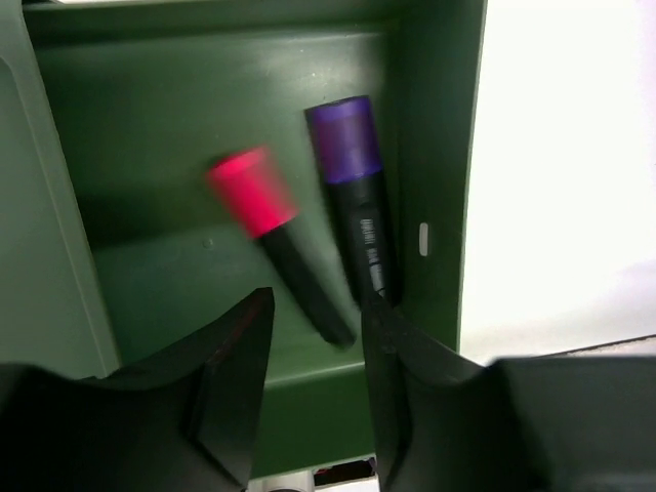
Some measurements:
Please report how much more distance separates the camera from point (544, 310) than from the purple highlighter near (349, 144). 24.4 cm.
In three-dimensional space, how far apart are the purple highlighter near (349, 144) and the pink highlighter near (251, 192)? 4.7 cm.
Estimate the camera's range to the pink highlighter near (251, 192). 17.7 cm.
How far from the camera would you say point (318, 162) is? 18.2 cm.
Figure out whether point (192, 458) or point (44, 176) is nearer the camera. Point (192, 458).
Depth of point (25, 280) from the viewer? 11.6 cm.
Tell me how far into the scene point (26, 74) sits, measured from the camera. 9.6 cm.
